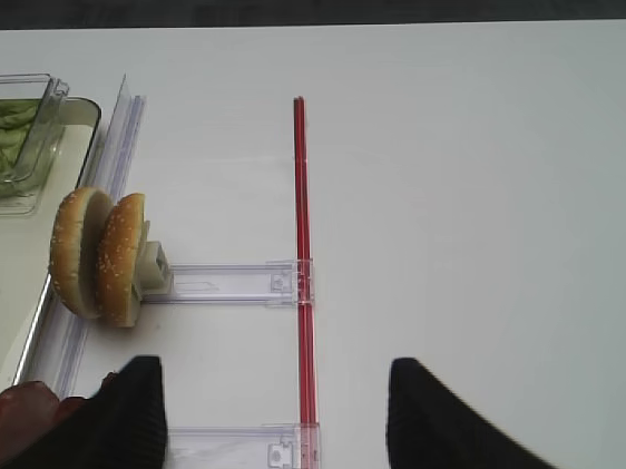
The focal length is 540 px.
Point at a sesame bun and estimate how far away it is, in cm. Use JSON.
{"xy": [85, 209], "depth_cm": 34.1}
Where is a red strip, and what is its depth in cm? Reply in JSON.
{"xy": [307, 377], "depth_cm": 36.8}
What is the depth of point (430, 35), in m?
0.623
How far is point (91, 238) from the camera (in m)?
0.350
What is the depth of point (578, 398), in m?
0.356
